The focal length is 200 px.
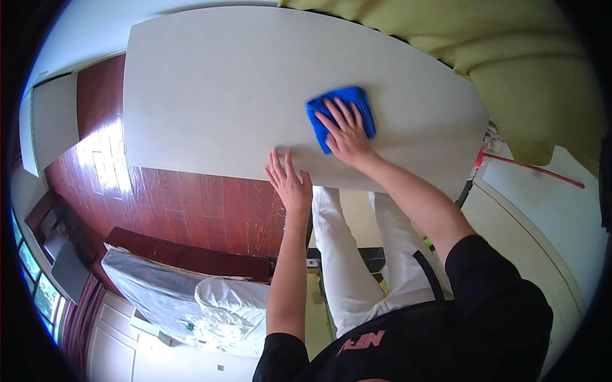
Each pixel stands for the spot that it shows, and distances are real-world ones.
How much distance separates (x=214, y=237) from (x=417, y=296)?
1269 mm

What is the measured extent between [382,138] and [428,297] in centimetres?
43.5

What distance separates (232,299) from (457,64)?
1.47 meters

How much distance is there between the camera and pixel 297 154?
0.50 meters

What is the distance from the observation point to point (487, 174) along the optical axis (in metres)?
1.19

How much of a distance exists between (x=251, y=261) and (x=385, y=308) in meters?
1.13

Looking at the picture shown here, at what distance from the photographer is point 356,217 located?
42.83 inches

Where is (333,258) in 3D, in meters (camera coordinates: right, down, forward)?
(0.061, 0.225, 0.556)

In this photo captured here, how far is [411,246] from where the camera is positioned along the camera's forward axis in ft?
1.70

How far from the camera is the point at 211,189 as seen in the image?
105.1 cm

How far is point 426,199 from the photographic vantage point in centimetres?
30.4

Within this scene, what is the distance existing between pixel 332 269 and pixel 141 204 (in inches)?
54.74

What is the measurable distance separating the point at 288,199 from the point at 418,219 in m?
0.29

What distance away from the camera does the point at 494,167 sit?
110.5cm

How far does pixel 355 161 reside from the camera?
1.496 feet

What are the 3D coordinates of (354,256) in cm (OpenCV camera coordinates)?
(12.9, 22.7, 57.1)

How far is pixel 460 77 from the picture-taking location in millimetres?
417

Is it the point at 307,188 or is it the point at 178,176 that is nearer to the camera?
the point at 307,188

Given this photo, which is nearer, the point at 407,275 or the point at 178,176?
the point at 407,275

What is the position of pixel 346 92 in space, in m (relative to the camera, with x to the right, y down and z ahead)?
(0.076, -0.207, 0.417)
